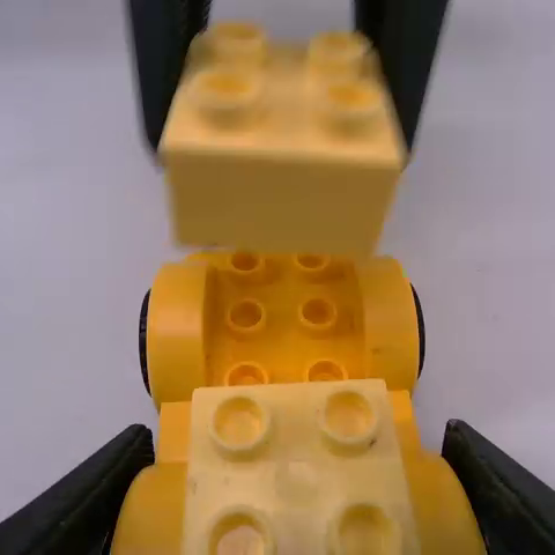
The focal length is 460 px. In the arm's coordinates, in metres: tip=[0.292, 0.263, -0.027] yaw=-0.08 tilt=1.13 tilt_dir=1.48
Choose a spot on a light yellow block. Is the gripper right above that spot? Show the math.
Light yellow block: pixel (294, 464)
Where the gripper would land: (296, 449)
Gap right in the image: about -0.001 m
Gap up in the image: about -0.011 m
Image right, in the arm's axes = (cos(yaw), sin(yaw)) = (cos(-0.08), sin(-0.08)) = (0.997, -0.080)
Image up, in the arm's axes = (-sin(yaw), cos(yaw)) = (0.080, 0.997)
Move = gap right * image right + gap up * image up = -0.001 * (0.997, -0.080) + (-0.011) * (0.080, 0.997) = (-0.002, -0.011) m
New position = tip + move = (0.292, 0.263) + (-0.002, -0.011) = (0.290, 0.252) m
Length of the move = sqrt((-0.002)^2 + (-0.011)^2) = 0.011 m
Lined up (within 0.02 m)? 0.011 < 0.02, so yes
